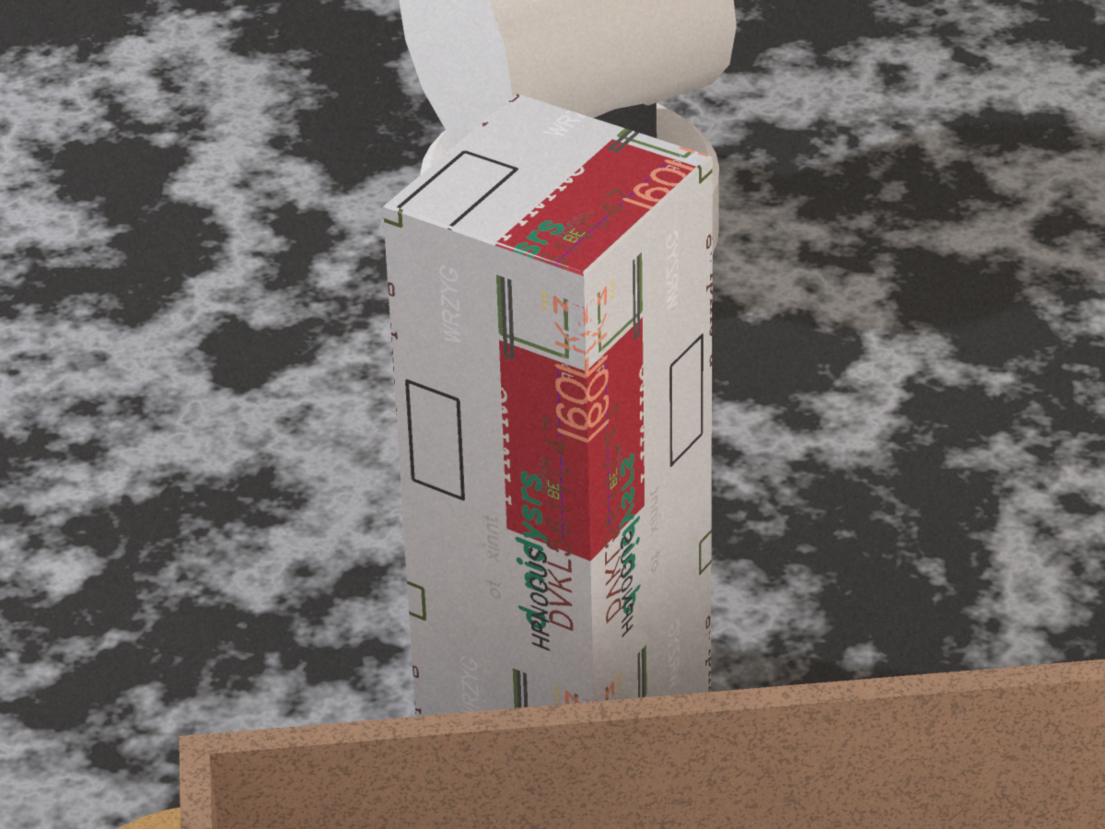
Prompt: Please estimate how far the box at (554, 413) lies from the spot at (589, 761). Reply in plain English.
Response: 4.1 in

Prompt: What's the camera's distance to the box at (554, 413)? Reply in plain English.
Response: It's about 39.8 in away.

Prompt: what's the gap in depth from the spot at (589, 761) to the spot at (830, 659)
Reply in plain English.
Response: About 7.5 in further away.

